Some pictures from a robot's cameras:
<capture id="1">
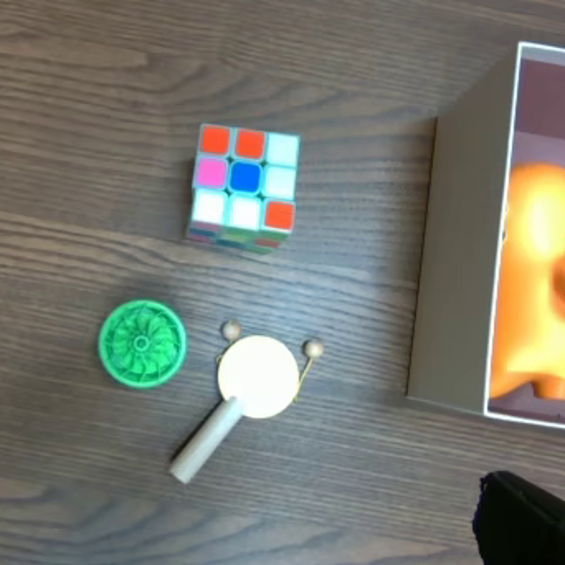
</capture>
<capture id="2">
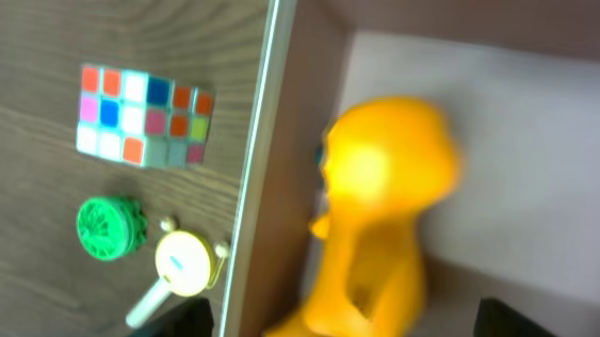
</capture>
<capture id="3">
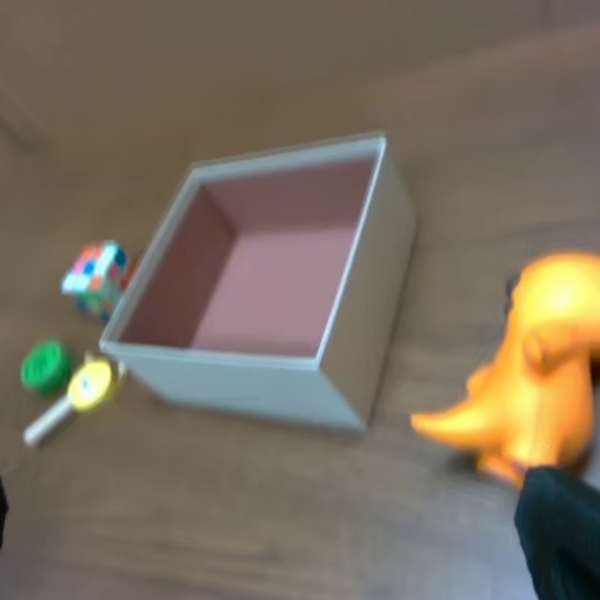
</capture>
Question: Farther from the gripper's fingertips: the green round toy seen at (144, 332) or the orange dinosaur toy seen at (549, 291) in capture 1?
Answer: the orange dinosaur toy

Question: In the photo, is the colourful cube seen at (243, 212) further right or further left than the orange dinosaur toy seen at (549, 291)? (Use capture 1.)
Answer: left

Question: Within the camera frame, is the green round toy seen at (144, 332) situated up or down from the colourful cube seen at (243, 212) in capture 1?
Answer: down

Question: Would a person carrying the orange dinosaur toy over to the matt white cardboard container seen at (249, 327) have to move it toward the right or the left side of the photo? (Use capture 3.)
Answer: left

